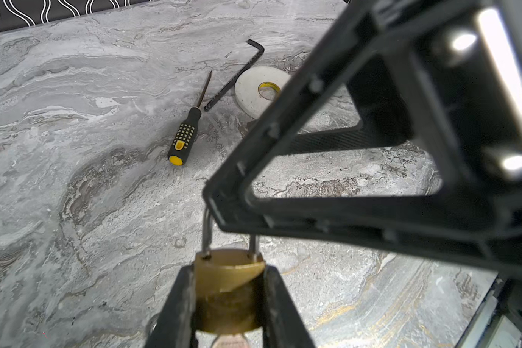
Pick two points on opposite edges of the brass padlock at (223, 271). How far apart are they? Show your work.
True size ~ 2.3 cm
Endpoints: (193, 270), (262, 274)
Apparent size = sqrt((262 - 193)**2 + (274 - 270)**2) = 69 px
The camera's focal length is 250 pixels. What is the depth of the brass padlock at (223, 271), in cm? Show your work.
Depth = focal length * true size / apparent size = 250 * 2.3 / 69 = 8.3 cm
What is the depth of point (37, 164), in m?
0.322
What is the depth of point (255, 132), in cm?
6.5
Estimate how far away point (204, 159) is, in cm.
35.9
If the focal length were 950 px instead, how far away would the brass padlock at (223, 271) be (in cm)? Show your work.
Depth = focal length * true size / apparent size = 950 * 2.3 / 69 = 31.7 cm
